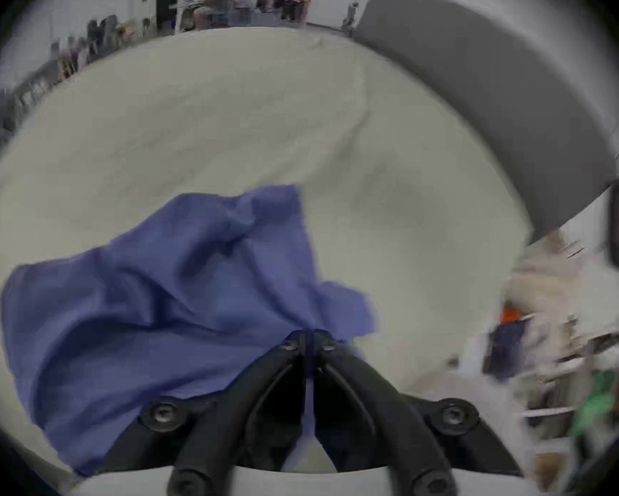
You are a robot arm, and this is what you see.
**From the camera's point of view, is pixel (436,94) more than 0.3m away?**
yep

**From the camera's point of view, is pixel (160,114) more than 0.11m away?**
yep

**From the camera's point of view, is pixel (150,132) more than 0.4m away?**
nope

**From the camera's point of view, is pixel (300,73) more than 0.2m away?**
yep

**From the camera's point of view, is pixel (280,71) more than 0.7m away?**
nope

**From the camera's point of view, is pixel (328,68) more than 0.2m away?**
yep

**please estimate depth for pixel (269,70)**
0.300m

